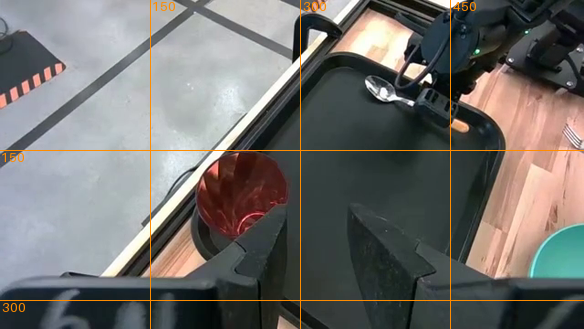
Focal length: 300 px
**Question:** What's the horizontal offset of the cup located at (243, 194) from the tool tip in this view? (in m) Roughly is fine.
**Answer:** About 0.07 m to the left, I think.

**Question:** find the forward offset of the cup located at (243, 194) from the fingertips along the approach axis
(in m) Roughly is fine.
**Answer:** Estimated 0.23 m.

